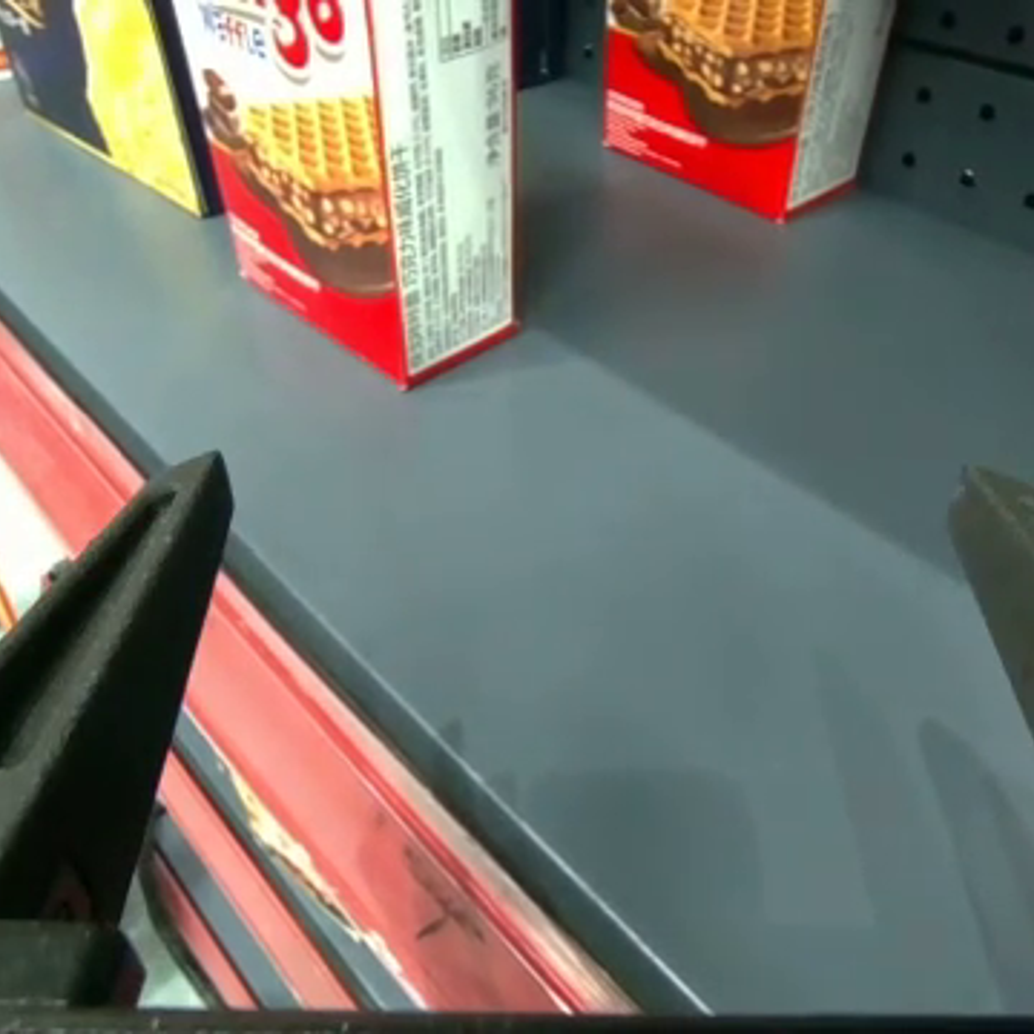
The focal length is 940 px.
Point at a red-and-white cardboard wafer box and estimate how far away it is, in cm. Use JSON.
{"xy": [742, 76], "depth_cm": 37.3}
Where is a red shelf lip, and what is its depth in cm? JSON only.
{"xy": [429, 894], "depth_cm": 20.9}
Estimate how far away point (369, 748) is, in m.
0.219
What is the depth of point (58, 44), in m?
0.414
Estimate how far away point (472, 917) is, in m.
0.199
